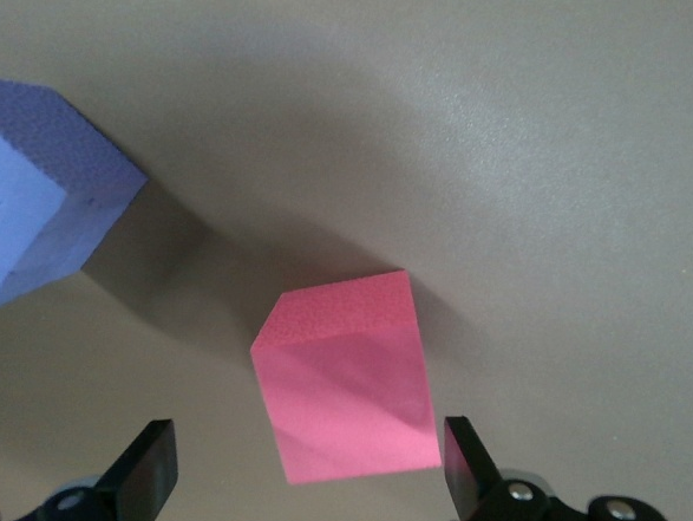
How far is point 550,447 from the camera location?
0.224 meters

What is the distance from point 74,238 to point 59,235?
0.015 metres

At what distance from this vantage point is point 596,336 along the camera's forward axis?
20.6 cm

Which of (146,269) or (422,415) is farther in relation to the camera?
(146,269)

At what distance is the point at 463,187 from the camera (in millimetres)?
193

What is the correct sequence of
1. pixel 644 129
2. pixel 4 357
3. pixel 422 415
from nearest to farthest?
pixel 422 415 → pixel 644 129 → pixel 4 357

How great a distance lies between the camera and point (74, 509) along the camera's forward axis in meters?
0.099

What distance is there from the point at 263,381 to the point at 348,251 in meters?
0.072

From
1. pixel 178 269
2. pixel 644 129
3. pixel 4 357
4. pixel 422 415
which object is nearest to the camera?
pixel 422 415

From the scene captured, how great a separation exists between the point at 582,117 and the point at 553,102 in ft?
0.044

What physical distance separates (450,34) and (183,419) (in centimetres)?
22.2

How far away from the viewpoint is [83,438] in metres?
0.248

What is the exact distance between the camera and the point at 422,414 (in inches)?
6.18

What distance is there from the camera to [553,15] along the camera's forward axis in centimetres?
17.2

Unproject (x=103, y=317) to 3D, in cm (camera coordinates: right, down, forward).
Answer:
(-12.1, 2.8, 22.6)

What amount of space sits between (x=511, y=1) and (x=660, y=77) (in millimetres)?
65

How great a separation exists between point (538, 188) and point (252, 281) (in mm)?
133

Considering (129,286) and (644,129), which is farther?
(129,286)

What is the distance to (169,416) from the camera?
238 mm

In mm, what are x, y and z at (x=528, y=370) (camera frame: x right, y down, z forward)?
(85, 51, 214)

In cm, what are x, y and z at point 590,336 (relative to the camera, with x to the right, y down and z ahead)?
(11.0, 3.4, 20.7)

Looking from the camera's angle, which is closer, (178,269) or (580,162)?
(580,162)

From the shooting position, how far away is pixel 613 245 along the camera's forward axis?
0.195 m
